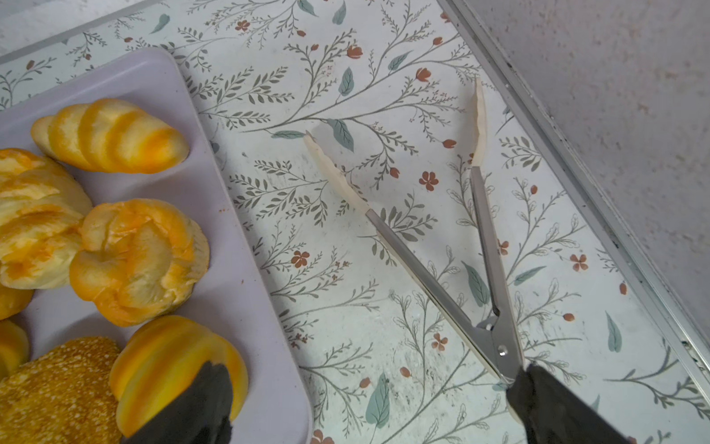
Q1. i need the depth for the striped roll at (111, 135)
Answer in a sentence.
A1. It's 0.264 metres away.

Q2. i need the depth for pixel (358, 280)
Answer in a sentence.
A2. It's 0.246 metres away.

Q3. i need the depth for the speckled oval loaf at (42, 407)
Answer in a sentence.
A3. It's 0.208 metres away.

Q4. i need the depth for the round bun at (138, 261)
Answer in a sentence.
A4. It's 0.216 metres away.

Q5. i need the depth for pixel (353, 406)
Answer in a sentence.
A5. It's 0.224 metres away.

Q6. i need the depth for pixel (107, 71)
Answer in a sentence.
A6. It's 0.319 metres away.

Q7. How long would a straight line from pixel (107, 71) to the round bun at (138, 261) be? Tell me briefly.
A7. approx 0.221 metres

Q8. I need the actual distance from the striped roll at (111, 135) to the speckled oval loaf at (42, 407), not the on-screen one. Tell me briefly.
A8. Close to 0.185 metres.

